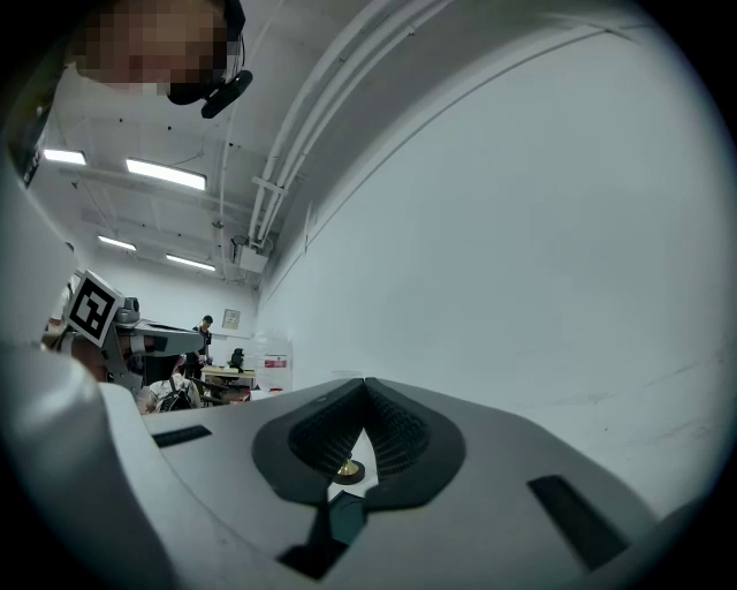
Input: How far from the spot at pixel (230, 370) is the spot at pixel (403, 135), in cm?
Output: 397
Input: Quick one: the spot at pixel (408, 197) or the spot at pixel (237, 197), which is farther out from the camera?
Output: spot at pixel (237, 197)
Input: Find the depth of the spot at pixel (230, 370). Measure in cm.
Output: 254
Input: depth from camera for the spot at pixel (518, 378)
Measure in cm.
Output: 26
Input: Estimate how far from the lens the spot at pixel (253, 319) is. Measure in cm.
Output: 551
